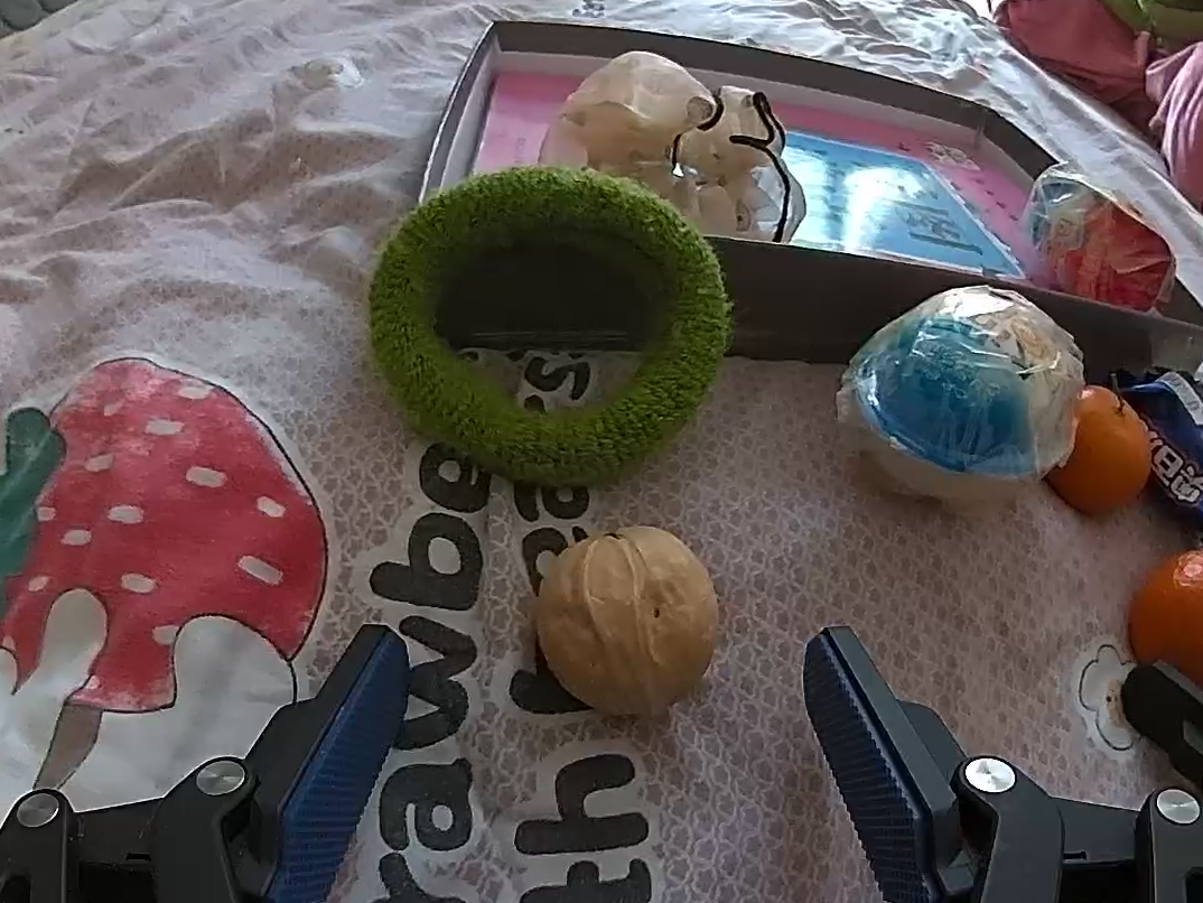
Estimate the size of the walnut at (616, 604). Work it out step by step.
Physical span ≈ 3.3 cm
Endpoints: (569, 545), (688, 694)
Span in pixels = √((688 - 569)² + (694 - 545)²) = 191 px
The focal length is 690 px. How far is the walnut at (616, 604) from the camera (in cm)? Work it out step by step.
Distance from the camera = focal length × physical span / span in pixels = 690 × 3.3 / 191 = 11.9 cm
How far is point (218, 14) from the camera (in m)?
0.35
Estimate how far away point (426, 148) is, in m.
0.24
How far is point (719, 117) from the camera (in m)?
0.19
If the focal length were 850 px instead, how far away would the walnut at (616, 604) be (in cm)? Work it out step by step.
Distance from the camera = focal length × physical span / span in pixels = 850 × 3.3 / 191 = 14.7 cm
